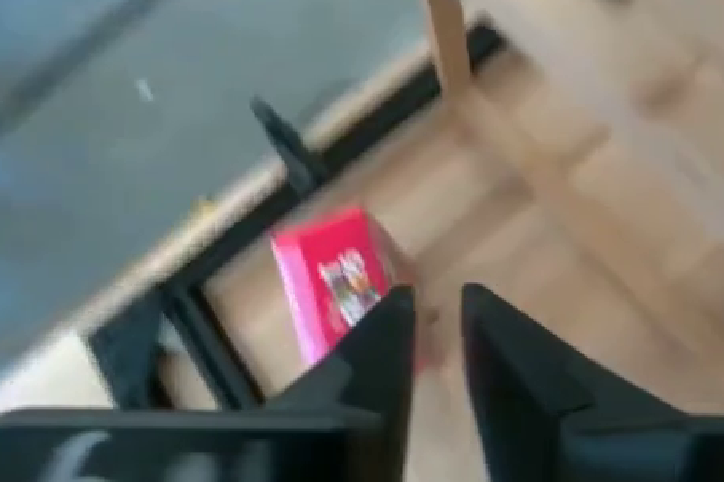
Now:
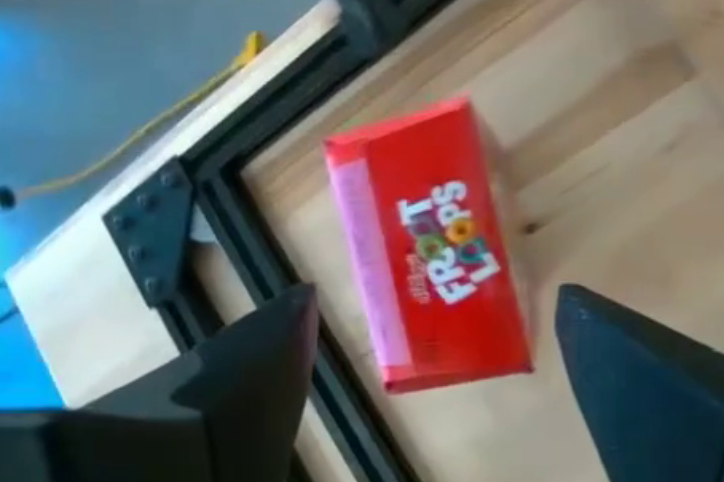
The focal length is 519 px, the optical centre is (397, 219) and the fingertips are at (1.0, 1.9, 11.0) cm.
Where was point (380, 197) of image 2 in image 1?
[310, 267]
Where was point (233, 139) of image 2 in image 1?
[197, 265]
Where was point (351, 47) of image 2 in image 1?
[292, 192]
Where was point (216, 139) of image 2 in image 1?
[183, 266]
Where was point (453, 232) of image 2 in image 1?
[356, 284]
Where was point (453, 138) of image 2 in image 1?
[355, 230]
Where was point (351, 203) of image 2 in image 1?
[291, 272]
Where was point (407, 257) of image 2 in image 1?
[327, 301]
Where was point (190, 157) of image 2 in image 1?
[162, 281]
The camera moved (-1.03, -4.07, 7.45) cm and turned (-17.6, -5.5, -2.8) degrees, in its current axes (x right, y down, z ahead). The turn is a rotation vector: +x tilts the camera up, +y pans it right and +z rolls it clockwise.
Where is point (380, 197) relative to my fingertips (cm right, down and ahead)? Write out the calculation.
Same point in image 1: (310, 267)
Lens distortion: small
Without the rotation = (310, 267) rotated by (17.6, 5.5, 2.8) degrees = (361, 103)
Shift in y = 103 - 197 = -94 px
Pixels from centre = 103 - 219 = -116 px
Depth = (focal length · move down - pixels from centre · move ahead) / shift = (519 · (-4.07) - (-116) · 7.45) / (-94) = (-2112.33 - (-864.2)) / (-94) = -1248.13 / (-94) = 13.3 cm
Right of the camera = (x - centre x) · depth / focal length = (380 - 397) · 13.3 / 519 = -0.4 cm
Down from the camera = (y - centre y) · depth / focal length = (197 - 219) · 13.3 / 519 = -0.6 cm
From the fingertips = (right, down, depth) - fingertips = (-0.4, -0.6, 13.3) - (1.0, 1.9, 11.0) = (-1.4, -2.5, 2.3) cm
Between the fingers? no
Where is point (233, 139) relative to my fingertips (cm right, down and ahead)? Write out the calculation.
Same point in image 1: (197, 265)
Lens distortion: small
Without the rotation = (197, 265) rotated by (17.6, 5.5, 2.8) degrees = (251, 96)
Shift in y = 96 - 139 = -43 px
Pixels from centre = 96 - 219 = -123 px
Depth = (focal length · move down - pixels from centre · move ahead) / shift = (519 · (-4.07) - (-123) · 7.45) / (-43) = (-2112.33 - (-916.35)) / (-43) = -1195.98 / (-43) = 27.8 cm
Right of the camera = (x - centre x) · depth / focal length = (233 - 397) · 27.8 / 519 = -8.8 cm
Down from the camera = (y - centre y) · depth / focal length = (139 - 219) · 27.8 / 519 = -4.3 cm
From the fingertips = (right, down, depth) - fingertips = (-8.8, -4.3, 27.8) - (1.0, 1.9, 11.0) = (-9.8, -6.2, 16.8) cm
Between the fingers? no
